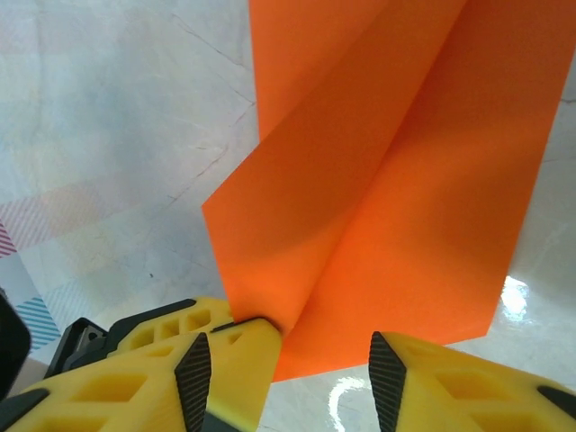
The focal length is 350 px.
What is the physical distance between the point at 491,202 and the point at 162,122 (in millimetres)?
152

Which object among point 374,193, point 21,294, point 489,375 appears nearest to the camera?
point 489,375

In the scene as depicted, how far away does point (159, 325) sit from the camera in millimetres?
150

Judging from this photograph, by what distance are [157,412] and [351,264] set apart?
88 mm

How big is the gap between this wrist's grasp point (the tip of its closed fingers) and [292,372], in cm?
9.7

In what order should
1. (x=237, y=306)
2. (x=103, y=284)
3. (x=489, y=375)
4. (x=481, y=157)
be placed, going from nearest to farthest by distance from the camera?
(x=489, y=375) < (x=481, y=157) < (x=237, y=306) < (x=103, y=284)

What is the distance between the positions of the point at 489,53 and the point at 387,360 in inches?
2.99

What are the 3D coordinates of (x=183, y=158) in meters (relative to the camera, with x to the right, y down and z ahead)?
(-0.051, -0.030, 0.180)

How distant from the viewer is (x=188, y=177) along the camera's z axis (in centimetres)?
18.3

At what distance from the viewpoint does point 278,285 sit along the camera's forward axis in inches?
5.22

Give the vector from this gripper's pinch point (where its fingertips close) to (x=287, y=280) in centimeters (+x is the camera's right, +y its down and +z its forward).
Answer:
(0.0, -1.2, 3.8)

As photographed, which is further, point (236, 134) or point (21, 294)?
point (21, 294)

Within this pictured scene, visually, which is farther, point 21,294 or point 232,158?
point 21,294

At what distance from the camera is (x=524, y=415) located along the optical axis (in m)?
0.056

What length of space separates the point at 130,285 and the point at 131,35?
20.1 centimetres

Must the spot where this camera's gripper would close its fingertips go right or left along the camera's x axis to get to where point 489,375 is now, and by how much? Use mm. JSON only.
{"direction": "right", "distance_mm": 37}

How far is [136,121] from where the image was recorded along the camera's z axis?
0.196 metres

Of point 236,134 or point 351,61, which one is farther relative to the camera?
point 236,134

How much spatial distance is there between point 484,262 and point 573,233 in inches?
0.89

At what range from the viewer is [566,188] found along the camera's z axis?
0.084m

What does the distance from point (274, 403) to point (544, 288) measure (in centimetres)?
17.0

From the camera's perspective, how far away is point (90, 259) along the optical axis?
339 millimetres

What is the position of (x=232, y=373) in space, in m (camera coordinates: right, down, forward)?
(-0.018, 0.055, 0.123)

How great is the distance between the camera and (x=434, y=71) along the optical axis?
0.305ft

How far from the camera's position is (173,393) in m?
0.069

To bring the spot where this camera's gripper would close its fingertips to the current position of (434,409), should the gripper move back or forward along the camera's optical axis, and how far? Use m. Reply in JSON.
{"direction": "back", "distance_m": 0.036}

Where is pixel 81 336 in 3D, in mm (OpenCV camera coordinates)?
(-102, 60, 176)
